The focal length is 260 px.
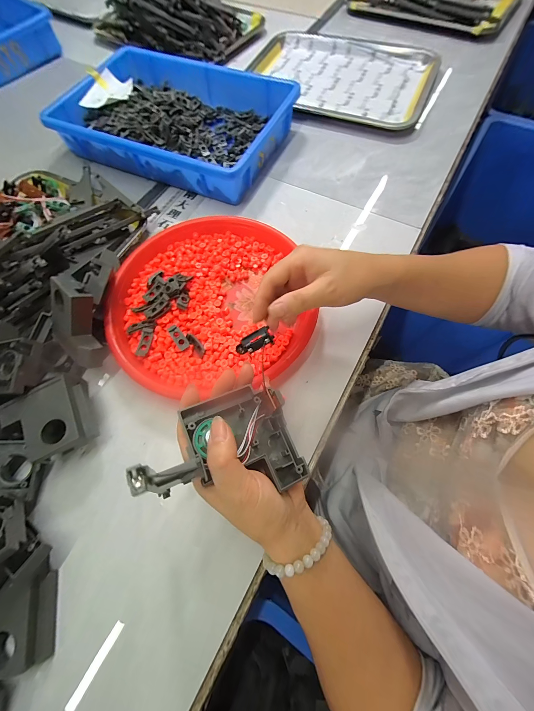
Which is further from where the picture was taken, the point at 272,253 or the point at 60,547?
the point at 272,253

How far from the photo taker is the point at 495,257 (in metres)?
0.282

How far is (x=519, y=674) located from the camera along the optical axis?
5.14 inches

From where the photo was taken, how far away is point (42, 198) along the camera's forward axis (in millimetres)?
391

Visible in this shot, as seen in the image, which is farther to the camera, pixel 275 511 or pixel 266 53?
pixel 266 53

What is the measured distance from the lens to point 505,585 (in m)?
0.146

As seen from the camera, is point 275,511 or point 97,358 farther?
point 97,358

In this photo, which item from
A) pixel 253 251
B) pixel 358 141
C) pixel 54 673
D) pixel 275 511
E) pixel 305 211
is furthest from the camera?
pixel 358 141

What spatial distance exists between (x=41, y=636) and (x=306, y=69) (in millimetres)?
941

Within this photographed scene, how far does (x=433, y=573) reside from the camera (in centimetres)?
18.5

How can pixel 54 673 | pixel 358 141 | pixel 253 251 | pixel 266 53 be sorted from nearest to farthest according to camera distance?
pixel 54 673 → pixel 253 251 → pixel 358 141 → pixel 266 53

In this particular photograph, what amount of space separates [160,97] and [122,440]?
1.948ft

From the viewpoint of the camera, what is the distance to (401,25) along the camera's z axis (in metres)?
0.606

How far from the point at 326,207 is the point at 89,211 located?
0.343 meters

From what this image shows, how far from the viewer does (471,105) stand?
50.0cm

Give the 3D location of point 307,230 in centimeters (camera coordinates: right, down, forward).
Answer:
(6.2, -19.2, 40.3)

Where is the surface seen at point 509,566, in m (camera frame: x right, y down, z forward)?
(0.136, 0.118, 0.147)

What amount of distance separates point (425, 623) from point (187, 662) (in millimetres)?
203

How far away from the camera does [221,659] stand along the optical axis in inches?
9.03

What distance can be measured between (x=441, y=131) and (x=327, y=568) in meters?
0.681

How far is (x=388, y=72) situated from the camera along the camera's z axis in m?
0.540

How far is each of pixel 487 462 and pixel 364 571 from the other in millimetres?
224

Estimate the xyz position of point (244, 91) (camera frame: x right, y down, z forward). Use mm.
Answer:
(-41, -477, 477)
